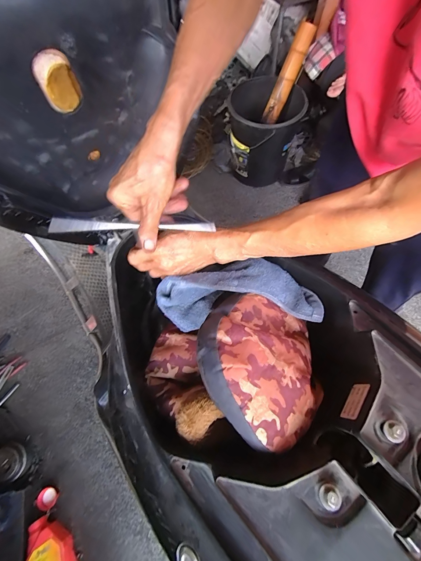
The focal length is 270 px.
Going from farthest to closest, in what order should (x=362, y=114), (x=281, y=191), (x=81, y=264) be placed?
(x=281, y=191), (x=81, y=264), (x=362, y=114)

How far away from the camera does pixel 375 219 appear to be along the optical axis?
0.810 feet

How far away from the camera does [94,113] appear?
1.190 ft

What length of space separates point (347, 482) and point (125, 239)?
42.9cm

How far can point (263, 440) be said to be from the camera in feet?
0.865

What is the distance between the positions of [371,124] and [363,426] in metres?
0.304

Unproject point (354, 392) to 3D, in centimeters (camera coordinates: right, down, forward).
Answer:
(15.6, 12.2, 29.5)

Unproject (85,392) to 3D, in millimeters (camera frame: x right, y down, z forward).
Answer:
(-456, 409, 992)

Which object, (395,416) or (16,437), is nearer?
(395,416)

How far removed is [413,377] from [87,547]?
105.1cm

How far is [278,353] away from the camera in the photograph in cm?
30.9

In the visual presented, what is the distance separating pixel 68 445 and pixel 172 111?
3.513 ft

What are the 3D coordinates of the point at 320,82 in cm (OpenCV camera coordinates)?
(49.4, -88.7, 121.8)

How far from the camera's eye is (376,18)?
0.697 ft

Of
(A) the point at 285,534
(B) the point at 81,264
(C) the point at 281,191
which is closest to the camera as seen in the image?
(A) the point at 285,534

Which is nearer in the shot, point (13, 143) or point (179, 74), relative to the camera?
point (179, 74)

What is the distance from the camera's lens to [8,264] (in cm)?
125.8

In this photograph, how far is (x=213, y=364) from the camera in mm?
266

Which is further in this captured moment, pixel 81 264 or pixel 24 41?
pixel 81 264

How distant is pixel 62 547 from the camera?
0.776 metres

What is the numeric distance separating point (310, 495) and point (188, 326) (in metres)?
0.239

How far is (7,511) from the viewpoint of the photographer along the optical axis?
0.785 metres

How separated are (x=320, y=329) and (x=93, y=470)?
3.009 ft
